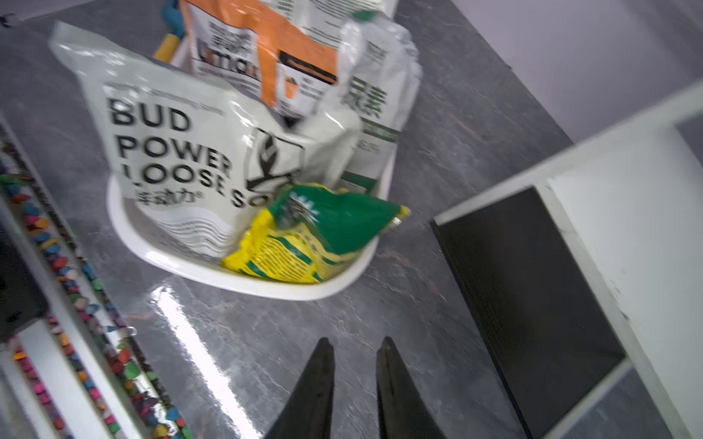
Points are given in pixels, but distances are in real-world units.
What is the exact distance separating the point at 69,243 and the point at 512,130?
0.643 metres

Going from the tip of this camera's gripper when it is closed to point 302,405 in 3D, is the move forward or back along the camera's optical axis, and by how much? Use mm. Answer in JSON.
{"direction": "back", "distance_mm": 30}

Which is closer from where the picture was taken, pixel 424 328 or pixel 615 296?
pixel 615 296

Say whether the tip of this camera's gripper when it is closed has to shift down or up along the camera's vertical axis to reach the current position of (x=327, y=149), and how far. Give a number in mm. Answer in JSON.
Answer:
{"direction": "up", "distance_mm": 90}

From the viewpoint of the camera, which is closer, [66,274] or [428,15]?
[66,274]

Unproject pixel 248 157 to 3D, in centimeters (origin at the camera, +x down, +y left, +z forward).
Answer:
(-3.3, 6.7, 15.7)

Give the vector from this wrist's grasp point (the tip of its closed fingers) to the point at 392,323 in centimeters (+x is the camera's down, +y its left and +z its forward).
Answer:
(7.9, -4.9, 21.7)

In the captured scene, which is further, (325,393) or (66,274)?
(66,274)

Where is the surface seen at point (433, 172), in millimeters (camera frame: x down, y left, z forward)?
(-59, -125, 385)

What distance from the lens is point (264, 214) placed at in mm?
188

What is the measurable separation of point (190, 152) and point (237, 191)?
37mm

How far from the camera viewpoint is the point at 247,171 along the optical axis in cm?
16.1

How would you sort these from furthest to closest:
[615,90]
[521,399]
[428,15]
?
[428,15], [615,90], [521,399]

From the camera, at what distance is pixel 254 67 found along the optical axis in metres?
0.198

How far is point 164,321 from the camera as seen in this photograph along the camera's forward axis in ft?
0.858

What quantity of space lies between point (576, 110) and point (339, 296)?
50.2cm

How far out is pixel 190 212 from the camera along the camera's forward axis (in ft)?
0.629

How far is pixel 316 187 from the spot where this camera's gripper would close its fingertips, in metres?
0.106

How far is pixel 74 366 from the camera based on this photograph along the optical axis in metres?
0.241

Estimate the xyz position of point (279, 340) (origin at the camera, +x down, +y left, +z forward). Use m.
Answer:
(0.135, 0.084, 0.280)

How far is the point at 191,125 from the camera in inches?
6.10

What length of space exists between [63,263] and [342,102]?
334mm

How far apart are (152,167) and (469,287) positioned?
364 millimetres

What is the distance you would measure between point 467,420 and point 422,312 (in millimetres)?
127

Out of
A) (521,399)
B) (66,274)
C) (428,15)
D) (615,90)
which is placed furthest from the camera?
(428,15)

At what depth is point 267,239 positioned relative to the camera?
0.204 metres

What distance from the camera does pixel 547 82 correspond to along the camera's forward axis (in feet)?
1.448
